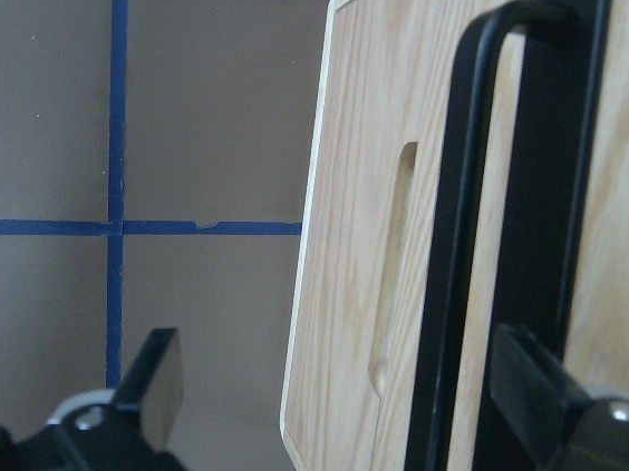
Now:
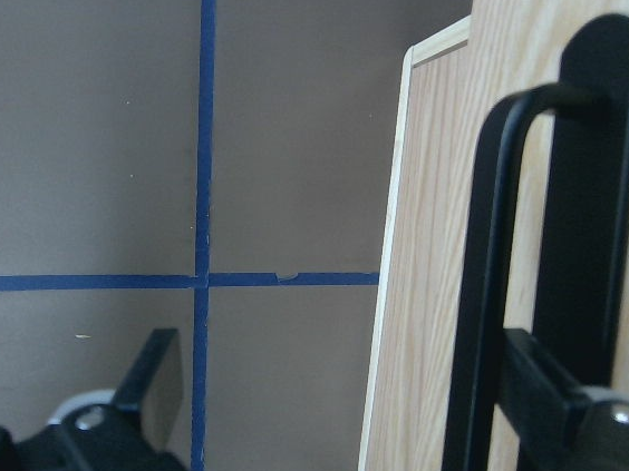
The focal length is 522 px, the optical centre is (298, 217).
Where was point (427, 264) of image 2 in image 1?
[341, 209]
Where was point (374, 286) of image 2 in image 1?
[296, 236]
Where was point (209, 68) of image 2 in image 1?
[121, 3]
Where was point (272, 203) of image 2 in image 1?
[190, 149]
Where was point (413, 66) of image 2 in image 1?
[336, 9]
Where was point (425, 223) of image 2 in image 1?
[341, 168]
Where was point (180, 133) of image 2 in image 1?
[90, 71]
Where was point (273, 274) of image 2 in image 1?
[192, 222]
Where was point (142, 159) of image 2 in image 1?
[49, 98]
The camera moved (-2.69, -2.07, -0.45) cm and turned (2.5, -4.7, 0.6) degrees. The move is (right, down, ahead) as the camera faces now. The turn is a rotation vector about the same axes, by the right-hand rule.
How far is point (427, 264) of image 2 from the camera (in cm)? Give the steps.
Same point in image 1: (341, 209)
Lens distortion: small
With the camera's turn undone = (341, 209) rotated by (-2.5, 4.7, -0.6) degrees = (385, 231)
Parallax in x = 385 − 427 = -42 px
Pixels from centre = 385 − 298 = 87 px
Depth = (focal length × move right − pixels from centre × move ahead) / parallax = (522 × (-2.69) − 87 × (-0.45)) / (-42) = (-1404.18 − (-39.15)) / (-42) = -1365.03 / (-42) = 32.5 cm
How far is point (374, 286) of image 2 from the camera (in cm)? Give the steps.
Same point in image 1: (296, 236)
Lens distortion: small
With the camera's turn undone = (296, 236) rotated by (-2.5, 4.7, -0.6) degrees = (339, 259)
Parallax in x = 339 − 374 = -35 px
Pixels from centre = 339 − 298 = 41 px
Depth = (focal length × move right − pixels from centre × move ahead) / parallax = (522 × (-2.69) − 41 × (-0.45)) / (-35) = (-1404.18 − (-18.45)) / (-35) = -1385.73 / (-35) = 39.6 cm
